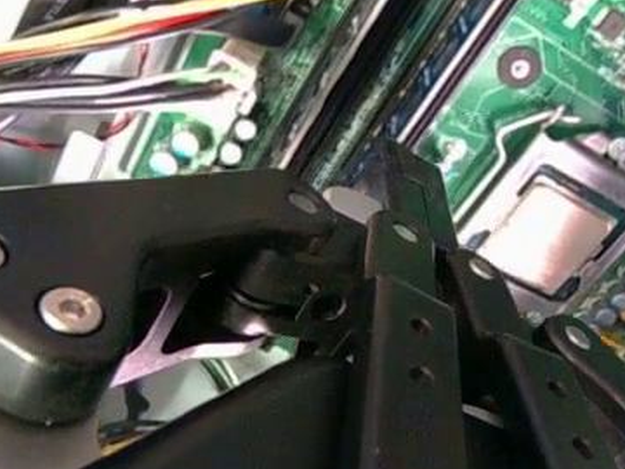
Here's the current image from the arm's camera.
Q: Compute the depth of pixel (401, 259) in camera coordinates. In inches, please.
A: ~4.5 inches
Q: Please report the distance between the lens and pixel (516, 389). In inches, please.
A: ~3.6 inches
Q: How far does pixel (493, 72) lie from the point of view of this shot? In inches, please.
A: ~7.3 inches
